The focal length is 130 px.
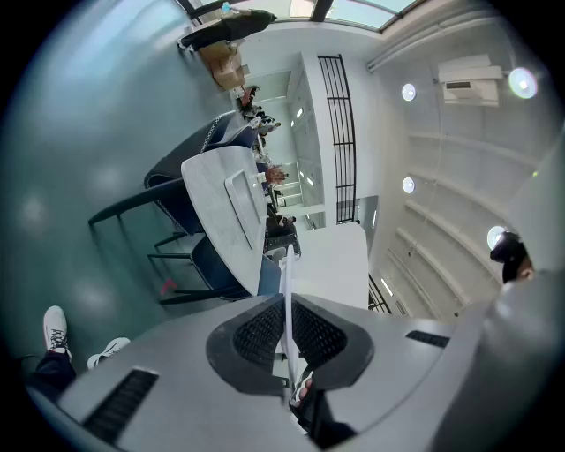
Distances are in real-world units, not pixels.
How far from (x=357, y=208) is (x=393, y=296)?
4.238 m

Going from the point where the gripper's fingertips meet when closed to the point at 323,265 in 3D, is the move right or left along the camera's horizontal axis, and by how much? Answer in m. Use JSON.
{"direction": "right", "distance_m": 1.102}

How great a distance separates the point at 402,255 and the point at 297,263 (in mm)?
4617

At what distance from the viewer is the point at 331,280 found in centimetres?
319.9

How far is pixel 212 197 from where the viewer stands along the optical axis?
0.393 metres

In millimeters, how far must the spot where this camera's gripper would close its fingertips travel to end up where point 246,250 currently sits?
538

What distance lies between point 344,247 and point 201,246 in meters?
4.060

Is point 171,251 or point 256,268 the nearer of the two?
point 256,268

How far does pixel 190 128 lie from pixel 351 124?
440.2 centimetres

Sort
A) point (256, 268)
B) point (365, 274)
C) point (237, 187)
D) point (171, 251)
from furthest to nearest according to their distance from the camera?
point (365, 274), point (171, 251), point (256, 268), point (237, 187)

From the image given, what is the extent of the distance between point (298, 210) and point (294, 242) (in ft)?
5.198

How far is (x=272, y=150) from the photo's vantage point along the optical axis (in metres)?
5.951

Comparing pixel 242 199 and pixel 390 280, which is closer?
pixel 242 199

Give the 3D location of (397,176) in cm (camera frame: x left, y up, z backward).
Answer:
(-416.5, 183.0, -385.2)

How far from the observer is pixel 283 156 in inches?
239.59

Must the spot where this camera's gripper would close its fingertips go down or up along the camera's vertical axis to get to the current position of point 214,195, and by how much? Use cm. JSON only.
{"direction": "up", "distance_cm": 15.5}

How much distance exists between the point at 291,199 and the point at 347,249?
377.7 centimetres

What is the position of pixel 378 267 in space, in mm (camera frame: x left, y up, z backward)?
(-4797, -2153, -5815)

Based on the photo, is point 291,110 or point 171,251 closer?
point 171,251

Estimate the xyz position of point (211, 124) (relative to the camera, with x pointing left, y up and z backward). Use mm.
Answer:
(227, 316, -327)

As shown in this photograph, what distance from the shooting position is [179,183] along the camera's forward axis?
0.971ft

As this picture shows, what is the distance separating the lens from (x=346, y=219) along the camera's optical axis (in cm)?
504.5

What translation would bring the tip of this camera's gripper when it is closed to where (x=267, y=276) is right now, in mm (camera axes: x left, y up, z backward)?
(126, -320, -824)

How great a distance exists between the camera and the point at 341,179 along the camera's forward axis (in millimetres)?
4315

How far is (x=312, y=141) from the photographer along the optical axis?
13.620 feet

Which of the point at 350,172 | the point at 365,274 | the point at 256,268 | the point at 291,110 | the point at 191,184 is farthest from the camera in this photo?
the point at 291,110

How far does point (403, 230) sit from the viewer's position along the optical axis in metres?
4.449
